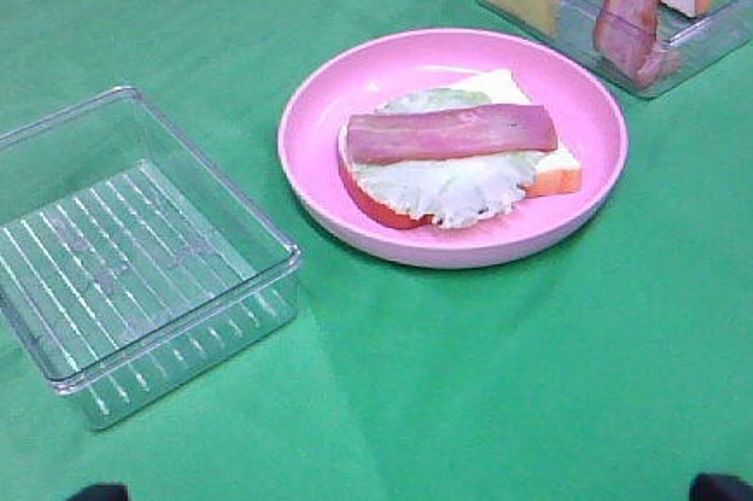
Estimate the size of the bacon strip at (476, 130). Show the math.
Real span ≈ 12.6 cm
Edges: (347, 140), (553, 125)
Span in the image = √((553 − 347)² + (140 − 125)²) = 207 px
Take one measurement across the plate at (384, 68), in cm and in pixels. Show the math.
Real span ≈ 20.8 cm
Edges: (278, 147), (627, 147)
Span in the image = 627 − 278 = 349 px
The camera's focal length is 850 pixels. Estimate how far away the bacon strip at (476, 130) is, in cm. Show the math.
Depth = focal length × real span / span in the image = 850 × 12.6 / 207 = 51.7 cm
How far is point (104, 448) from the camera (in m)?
0.415
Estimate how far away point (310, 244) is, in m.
0.500
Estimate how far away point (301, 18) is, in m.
0.660
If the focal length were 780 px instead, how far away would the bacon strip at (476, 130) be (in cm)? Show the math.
Depth = focal length × real span / span in the image = 780 × 12.6 / 207 = 47.5 cm
